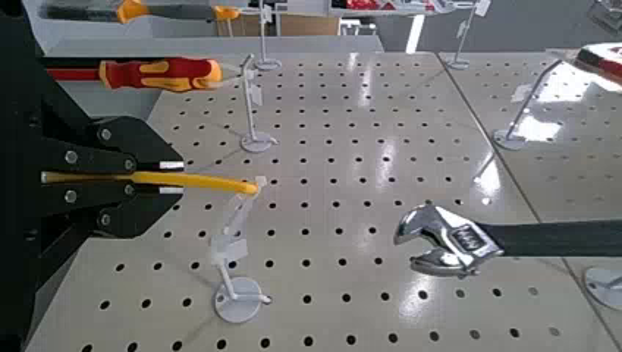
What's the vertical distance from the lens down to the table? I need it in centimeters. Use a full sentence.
The camera is 23.0 centimetres above the table.
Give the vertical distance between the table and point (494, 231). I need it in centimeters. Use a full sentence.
Point (494, 231) is 8.8 centimetres above the table.
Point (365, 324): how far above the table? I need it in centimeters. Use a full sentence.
Measured up from the table, point (365, 324) is at 0.0 centimetres.
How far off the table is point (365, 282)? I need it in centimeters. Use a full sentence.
Point (365, 282) is 0.0 centimetres above the table.
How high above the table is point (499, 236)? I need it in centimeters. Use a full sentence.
Measured up from the table, point (499, 236) is at 8.8 centimetres.
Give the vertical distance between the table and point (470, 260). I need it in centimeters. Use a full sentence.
Measured up from the table, point (470, 260) is at 8.6 centimetres.
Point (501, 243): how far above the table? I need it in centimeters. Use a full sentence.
Point (501, 243) is 8.8 centimetres above the table.
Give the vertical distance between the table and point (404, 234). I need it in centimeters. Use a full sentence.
Point (404, 234) is 8.7 centimetres above the table.
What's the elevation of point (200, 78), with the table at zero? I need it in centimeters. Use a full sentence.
Point (200, 78) is 8.6 centimetres above the table.
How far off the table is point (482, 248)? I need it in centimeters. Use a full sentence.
Relative to the table, the height of point (482, 248) is 8.8 centimetres.
